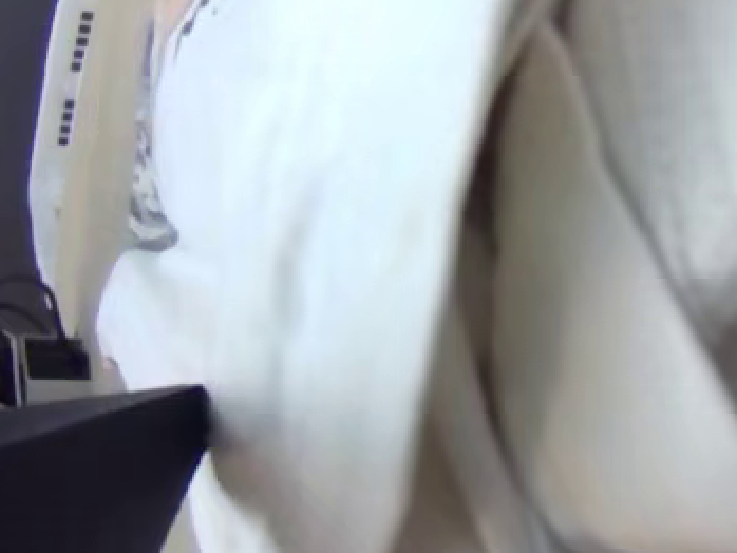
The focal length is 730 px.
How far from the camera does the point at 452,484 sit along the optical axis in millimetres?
81

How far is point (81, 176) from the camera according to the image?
24.73 inches

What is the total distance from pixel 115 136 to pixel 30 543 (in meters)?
0.470

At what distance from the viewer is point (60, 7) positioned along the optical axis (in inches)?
39.80

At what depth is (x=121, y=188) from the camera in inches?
18.19

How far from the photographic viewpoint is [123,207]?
452 millimetres

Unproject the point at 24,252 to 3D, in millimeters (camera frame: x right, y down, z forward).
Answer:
(-690, -38, 1336)

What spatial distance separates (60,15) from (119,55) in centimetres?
64.1

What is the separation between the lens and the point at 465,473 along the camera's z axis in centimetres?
8.0

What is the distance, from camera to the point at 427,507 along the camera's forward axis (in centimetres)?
8.2

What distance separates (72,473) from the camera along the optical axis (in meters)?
0.072

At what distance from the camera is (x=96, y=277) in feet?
1.760

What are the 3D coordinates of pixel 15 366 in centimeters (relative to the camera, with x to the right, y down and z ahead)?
(-29.7, 7.9, 55.6)

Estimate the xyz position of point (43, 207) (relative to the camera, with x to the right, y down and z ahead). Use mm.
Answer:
(-539, -104, 1110)
